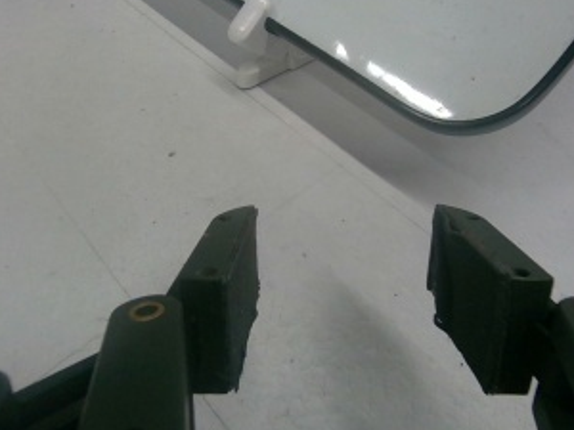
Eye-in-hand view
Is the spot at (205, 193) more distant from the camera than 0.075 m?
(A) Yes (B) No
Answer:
A
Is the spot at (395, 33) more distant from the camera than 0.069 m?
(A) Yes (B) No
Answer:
A
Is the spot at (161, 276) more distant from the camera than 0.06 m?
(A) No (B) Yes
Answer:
B
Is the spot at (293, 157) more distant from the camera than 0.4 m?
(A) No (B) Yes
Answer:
A
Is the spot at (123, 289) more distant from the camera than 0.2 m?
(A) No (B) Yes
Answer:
A
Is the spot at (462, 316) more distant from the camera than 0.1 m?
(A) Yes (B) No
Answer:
B
